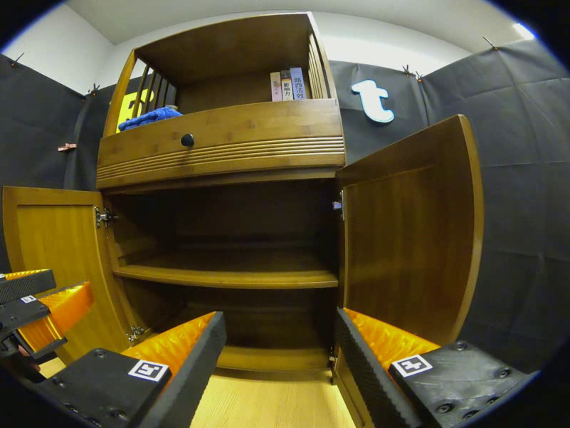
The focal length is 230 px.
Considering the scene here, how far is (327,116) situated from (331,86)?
0.329 ft

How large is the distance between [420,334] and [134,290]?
2.267ft

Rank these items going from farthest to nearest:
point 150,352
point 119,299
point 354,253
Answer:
point 119,299, point 354,253, point 150,352

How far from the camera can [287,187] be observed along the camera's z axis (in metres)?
0.833

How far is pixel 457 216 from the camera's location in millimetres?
119

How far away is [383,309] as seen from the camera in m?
0.238

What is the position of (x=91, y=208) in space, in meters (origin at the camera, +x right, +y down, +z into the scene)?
(-0.447, -0.013, 0.387)

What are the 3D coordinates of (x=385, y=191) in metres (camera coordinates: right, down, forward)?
(0.111, -0.027, 0.233)

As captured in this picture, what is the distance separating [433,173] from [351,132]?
3.194 feet

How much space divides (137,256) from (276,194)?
54.0 centimetres

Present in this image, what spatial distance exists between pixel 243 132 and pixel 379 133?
0.875m

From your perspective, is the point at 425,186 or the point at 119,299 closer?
the point at 425,186

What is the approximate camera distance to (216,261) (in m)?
0.600

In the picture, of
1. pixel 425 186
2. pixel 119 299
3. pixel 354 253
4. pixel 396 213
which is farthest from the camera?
pixel 119 299

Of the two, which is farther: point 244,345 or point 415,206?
point 244,345

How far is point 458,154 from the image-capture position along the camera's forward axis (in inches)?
4.33

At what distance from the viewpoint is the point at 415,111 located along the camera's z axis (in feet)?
3.366

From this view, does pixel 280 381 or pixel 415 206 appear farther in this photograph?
pixel 280 381

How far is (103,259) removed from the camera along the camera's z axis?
1.368 ft

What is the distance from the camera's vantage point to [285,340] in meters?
0.613

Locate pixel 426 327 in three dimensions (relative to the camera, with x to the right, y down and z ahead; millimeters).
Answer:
(122, 109, 144)

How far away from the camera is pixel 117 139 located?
40.4cm

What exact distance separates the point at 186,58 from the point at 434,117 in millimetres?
1279
